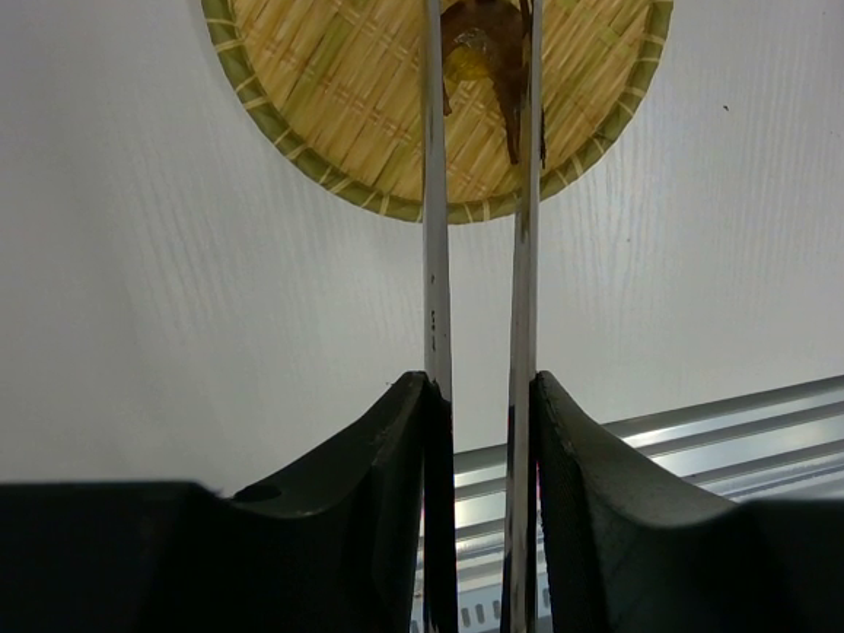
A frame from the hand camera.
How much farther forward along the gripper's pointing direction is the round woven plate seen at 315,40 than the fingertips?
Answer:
137 millimeters in the pointing direction.
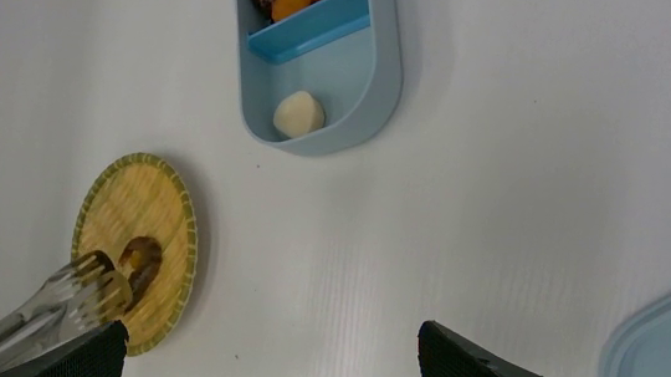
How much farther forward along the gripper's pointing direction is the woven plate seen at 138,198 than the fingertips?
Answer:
246 millimeters in the pointing direction.
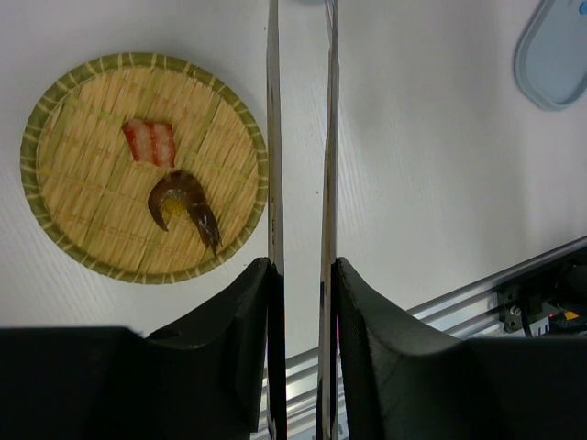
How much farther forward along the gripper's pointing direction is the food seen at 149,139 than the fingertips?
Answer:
138 millimeters in the pointing direction.
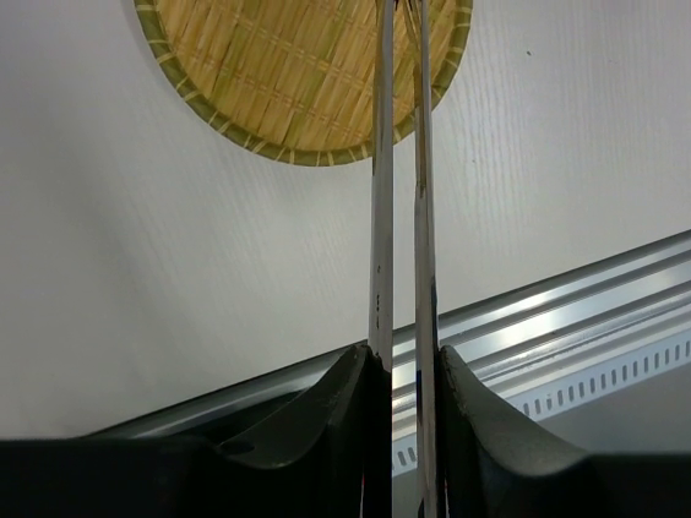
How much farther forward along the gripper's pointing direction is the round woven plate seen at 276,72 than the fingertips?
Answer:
189 millimeters in the pointing direction.
